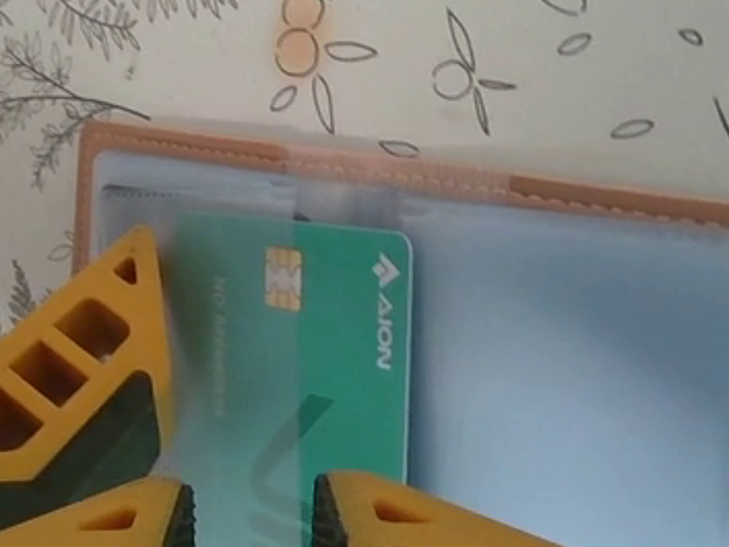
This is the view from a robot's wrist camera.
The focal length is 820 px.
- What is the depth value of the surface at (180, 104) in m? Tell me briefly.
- From where the picture was taken, the surface at (180, 104) is about 0.167 m away.
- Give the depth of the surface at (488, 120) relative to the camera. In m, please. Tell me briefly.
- Relative to the camera, the surface at (488, 120) sits at a depth of 0.136 m.
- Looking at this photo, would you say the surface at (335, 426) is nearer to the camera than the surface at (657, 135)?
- no
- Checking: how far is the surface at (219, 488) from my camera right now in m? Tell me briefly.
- Along the camera's viewing axis, the surface at (219, 488) is 0.162 m out.
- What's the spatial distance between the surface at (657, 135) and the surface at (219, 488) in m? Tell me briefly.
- The surface at (657, 135) and the surface at (219, 488) are 0.102 m apart.
